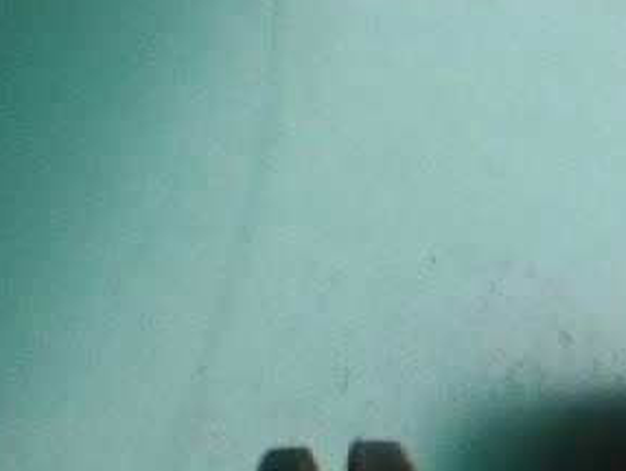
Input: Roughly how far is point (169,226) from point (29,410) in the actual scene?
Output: Close to 8 centimetres.
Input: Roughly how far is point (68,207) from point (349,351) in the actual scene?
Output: Close to 11 centimetres.
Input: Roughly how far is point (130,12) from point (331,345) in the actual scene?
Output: Close to 15 centimetres.
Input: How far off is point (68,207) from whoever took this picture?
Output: Maybe 37 centimetres.
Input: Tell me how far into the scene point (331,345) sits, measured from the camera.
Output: Close to 40 centimetres.
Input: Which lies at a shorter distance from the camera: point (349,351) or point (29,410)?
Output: Point (29,410), by the look of it.
